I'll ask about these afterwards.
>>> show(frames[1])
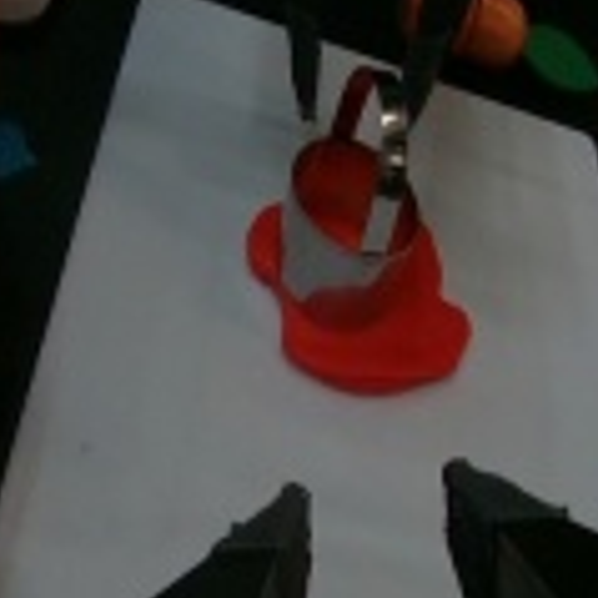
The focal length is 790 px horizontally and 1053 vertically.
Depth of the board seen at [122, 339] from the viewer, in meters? 0.307m, roughly.
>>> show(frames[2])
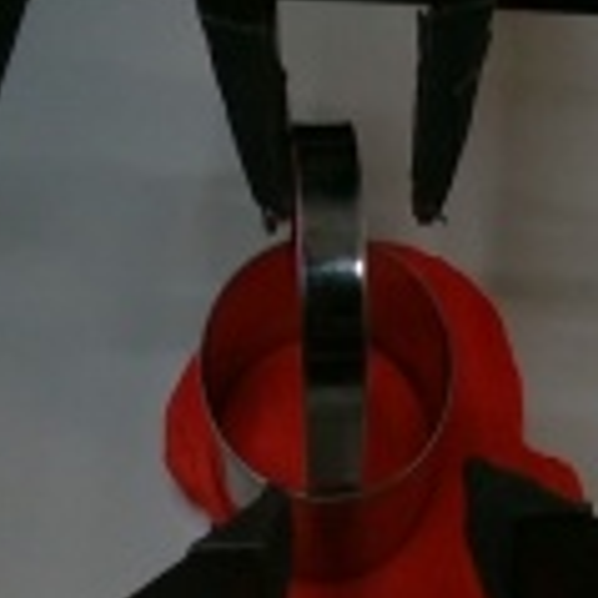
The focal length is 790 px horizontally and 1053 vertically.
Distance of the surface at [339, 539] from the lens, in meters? It's roughly 0.158m from the lens.
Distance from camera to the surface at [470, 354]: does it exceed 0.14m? Yes.
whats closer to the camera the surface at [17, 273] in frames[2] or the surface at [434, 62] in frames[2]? The closer one is the surface at [434, 62] in frames[2].
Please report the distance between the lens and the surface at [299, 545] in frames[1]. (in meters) About 0.133m from the camera.
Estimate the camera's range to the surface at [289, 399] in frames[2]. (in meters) 0.191m.
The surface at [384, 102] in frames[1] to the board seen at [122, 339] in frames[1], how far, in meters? ~0.119m
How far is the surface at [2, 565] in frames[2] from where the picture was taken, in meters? Looks like 0.184m.
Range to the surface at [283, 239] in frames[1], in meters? Approximately 0.333m.
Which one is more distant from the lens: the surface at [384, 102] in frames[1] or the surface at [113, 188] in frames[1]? The surface at [113, 188] in frames[1], it's more distant.
